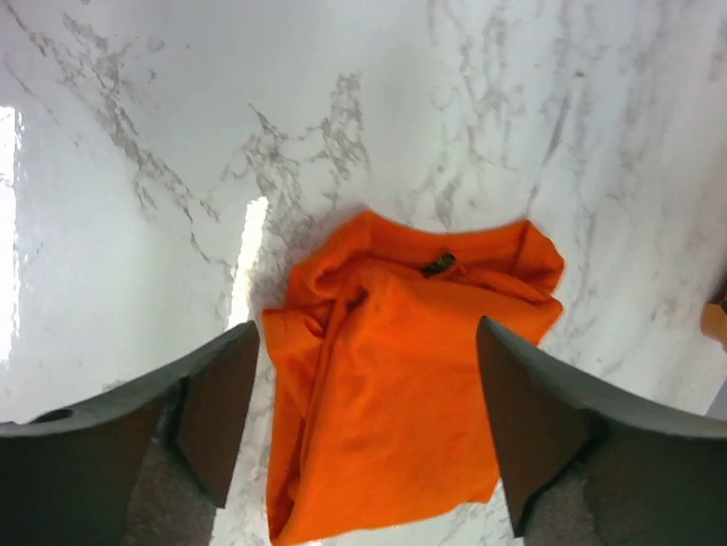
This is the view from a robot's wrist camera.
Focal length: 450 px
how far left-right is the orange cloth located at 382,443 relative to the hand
Right: 0.9 cm.

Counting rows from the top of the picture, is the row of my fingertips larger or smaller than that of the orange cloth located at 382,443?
Smaller.

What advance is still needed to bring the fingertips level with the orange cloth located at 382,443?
1.2 cm.

